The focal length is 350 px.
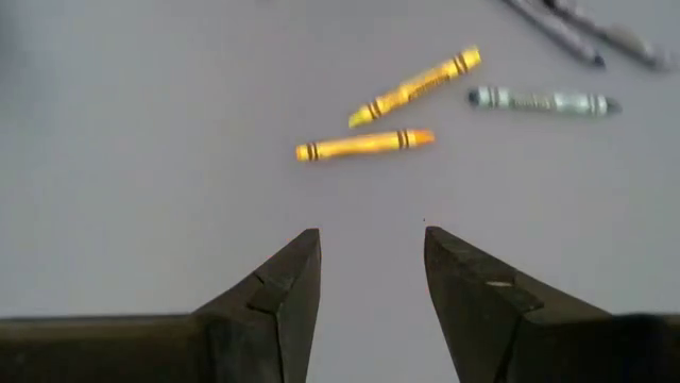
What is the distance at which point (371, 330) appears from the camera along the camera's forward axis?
9.94 inches

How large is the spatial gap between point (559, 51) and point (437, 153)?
0.10 metres

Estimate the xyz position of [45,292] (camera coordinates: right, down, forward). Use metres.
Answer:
(-0.232, 0.079, 0.273)

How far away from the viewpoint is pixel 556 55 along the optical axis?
0.22 metres

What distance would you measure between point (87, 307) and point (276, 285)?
0.929 feet

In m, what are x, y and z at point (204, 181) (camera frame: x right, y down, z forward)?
(-0.096, -0.007, 0.249)

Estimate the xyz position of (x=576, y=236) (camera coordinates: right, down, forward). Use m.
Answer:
(0.160, 0.030, 0.231)

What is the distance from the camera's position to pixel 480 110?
226mm

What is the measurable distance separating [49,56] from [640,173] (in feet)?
1.35

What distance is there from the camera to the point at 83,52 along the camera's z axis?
0.802 feet

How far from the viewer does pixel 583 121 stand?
22.1cm

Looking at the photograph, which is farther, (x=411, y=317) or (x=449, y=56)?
(x=411, y=317)

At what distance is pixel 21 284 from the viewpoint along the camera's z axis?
27.4 centimetres

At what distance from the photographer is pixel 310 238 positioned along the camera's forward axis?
0.320 ft

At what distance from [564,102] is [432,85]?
0.08 metres

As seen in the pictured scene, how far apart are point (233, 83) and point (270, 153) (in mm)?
54

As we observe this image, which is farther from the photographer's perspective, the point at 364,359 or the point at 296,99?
the point at 364,359

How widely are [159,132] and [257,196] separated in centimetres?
8.4

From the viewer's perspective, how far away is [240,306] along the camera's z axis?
6.1cm

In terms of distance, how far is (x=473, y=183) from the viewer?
0.762ft
